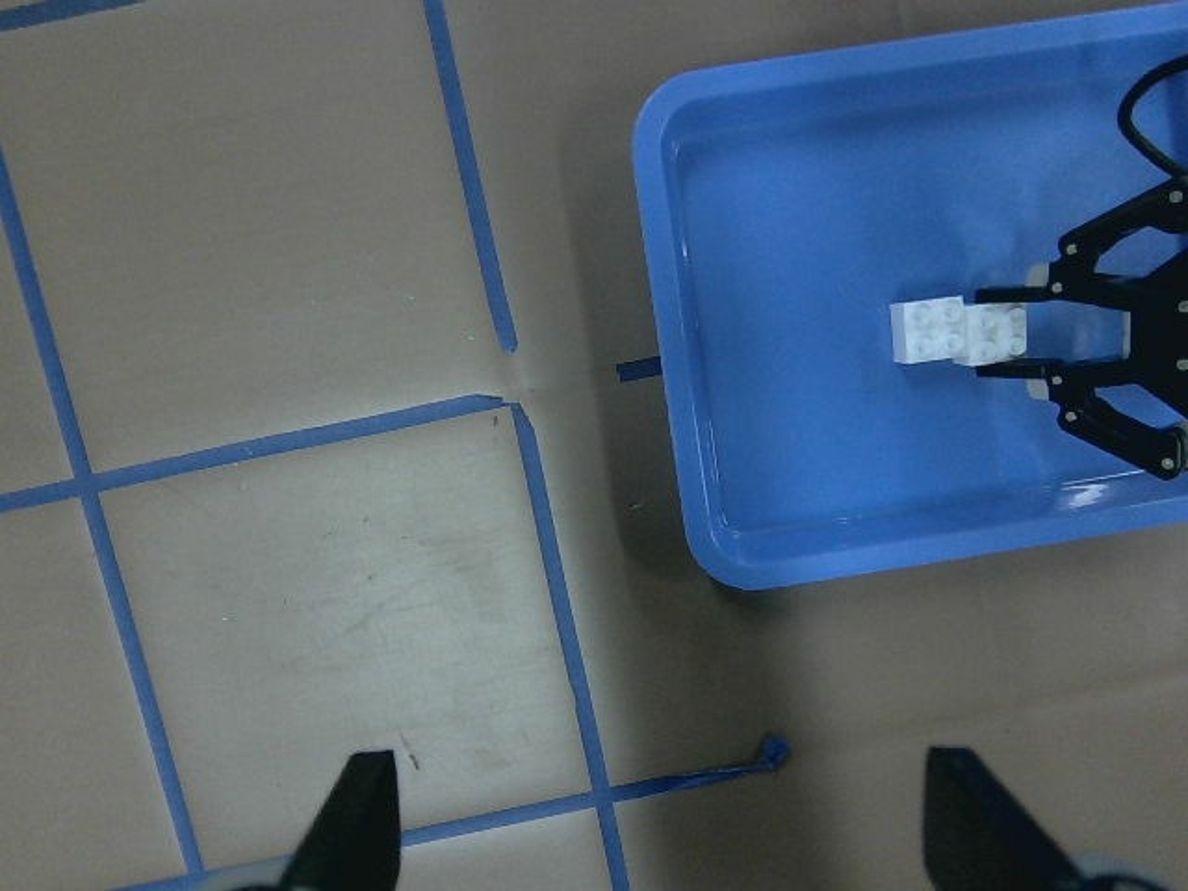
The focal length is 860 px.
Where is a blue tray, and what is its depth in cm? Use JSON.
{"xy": [826, 186], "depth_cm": 46.3}
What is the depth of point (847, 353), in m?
0.47
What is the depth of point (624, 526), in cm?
48.3
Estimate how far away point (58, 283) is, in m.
0.46
